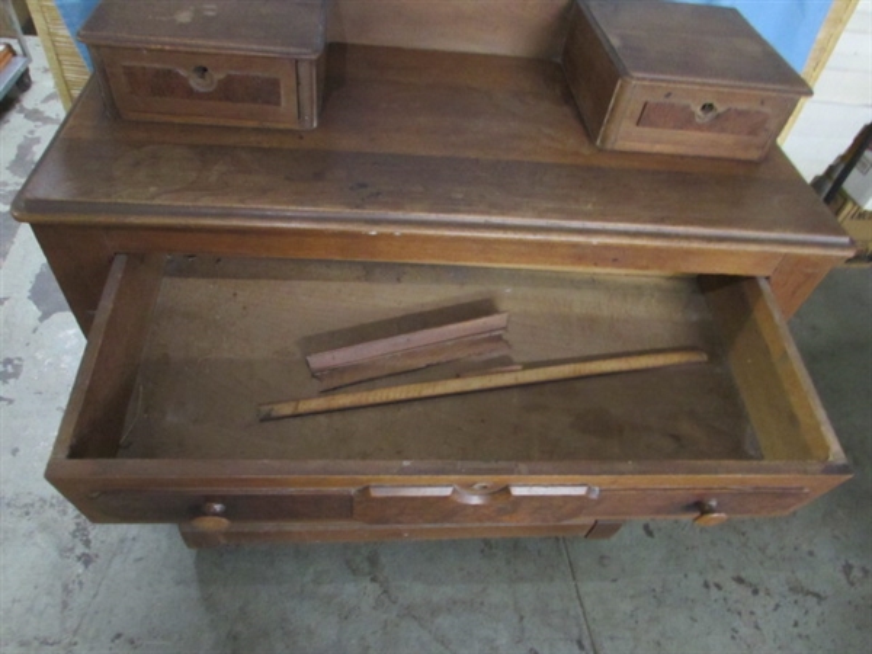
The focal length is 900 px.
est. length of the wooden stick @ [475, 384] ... 57 cm
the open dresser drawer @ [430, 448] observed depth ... 111 cm
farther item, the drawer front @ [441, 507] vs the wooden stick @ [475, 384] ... The wooden stick
